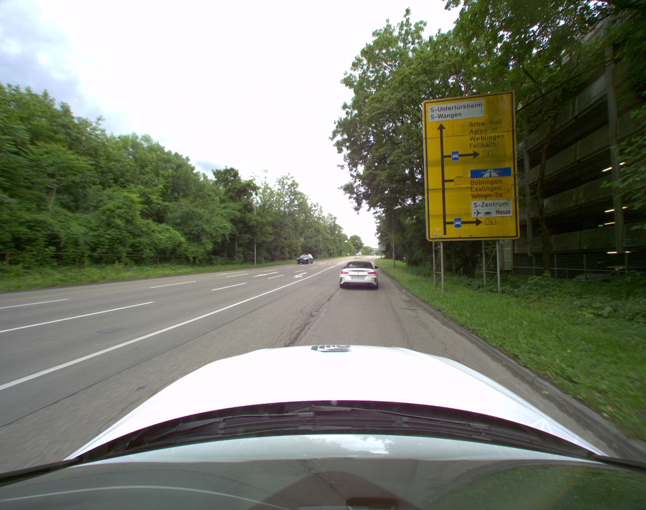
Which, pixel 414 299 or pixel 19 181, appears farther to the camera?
pixel 19 181

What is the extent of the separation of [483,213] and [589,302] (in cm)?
448

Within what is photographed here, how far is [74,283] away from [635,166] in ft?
63.6

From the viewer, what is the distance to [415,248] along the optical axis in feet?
53.1

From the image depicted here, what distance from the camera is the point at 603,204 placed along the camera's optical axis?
16.0 metres

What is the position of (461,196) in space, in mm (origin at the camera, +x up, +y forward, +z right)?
(2615, 11113, 6180)

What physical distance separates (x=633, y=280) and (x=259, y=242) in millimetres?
31283

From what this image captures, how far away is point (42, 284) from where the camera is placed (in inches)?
412

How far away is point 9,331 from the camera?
4613mm

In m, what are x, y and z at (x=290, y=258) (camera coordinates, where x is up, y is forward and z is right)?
(-1.01, 47.15, -7.18)

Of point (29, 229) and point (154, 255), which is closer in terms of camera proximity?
point (29, 229)

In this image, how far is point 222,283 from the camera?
13.3 m

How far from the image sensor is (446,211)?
30.5 feet

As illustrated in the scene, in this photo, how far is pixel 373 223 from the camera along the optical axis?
2653 inches

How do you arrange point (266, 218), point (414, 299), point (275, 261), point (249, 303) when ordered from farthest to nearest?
1. point (275, 261)
2. point (266, 218)
3. point (414, 299)
4. point (249, 303)

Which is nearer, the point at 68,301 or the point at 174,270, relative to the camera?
the point at 68,301

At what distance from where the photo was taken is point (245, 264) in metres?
30.0

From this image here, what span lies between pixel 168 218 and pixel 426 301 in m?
22.3

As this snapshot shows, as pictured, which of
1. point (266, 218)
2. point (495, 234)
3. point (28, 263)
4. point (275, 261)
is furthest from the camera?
point (275, 261)

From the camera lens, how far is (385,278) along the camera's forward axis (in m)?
17.0

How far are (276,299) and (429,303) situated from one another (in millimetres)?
5033

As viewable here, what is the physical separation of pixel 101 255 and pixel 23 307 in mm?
9023

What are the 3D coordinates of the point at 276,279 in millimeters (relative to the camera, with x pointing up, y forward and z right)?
(-1696, 15856, -3373)
